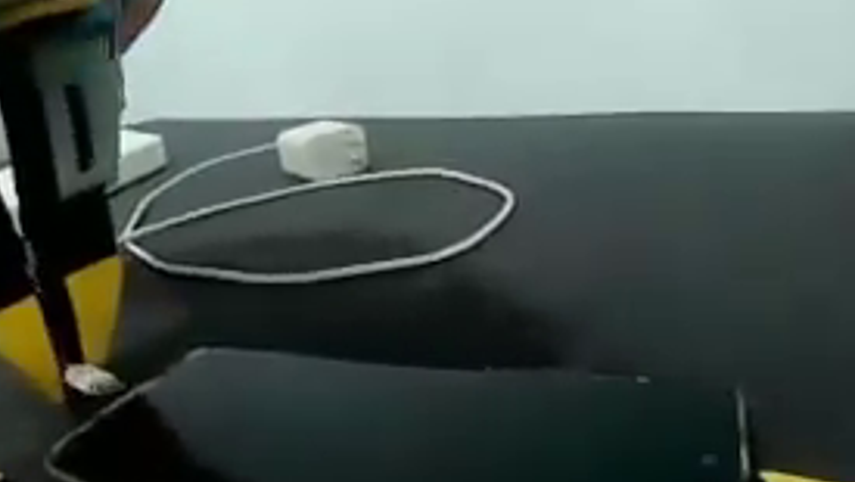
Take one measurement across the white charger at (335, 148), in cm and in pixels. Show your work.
Actual span ≈ 5.7 cm
Endpoints: (281, 159), (366, 142)
Span in pixels = sqrt((366 - 281)^2 + (159 - 142)^2) = 87 px
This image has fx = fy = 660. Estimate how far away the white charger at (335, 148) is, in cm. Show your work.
Depth = focal length * actual span / span in pixels = 660 * 5.7 / 87 = 43.2 cm
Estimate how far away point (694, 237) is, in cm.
24.0
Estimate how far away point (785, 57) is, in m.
0.404
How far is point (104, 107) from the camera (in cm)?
18.6
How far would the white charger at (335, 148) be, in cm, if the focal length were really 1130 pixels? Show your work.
Depth = focal length * actual span / span in pixels = 1130 * 5.7 / 87 = 74.0 cm
